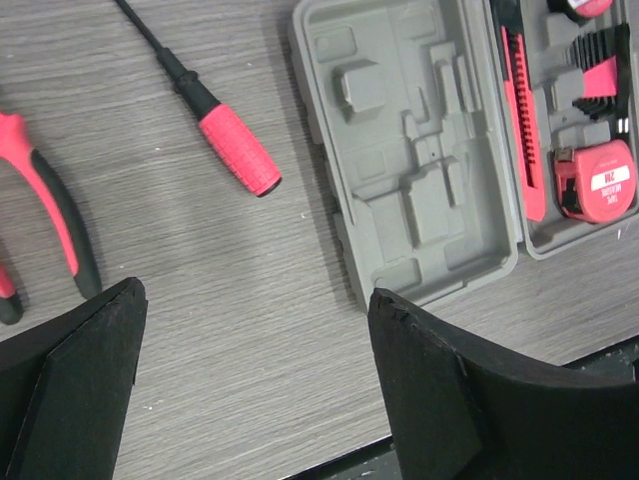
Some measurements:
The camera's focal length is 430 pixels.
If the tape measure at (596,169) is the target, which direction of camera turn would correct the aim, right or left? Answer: right
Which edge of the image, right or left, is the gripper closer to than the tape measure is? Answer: left
